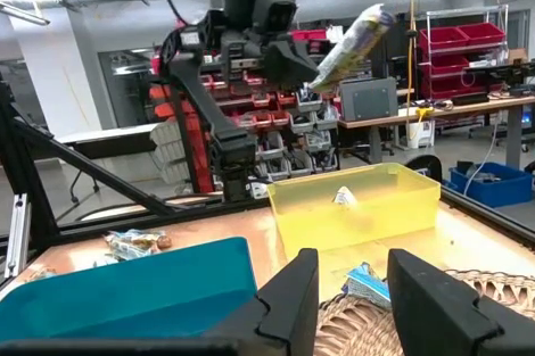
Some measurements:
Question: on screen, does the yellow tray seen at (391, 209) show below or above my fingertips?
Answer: above

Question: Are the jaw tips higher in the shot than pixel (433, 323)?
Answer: yes

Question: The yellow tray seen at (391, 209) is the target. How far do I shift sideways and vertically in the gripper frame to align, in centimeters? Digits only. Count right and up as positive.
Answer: (9.4, -14.5)

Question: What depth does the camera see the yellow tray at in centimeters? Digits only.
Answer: 53.8

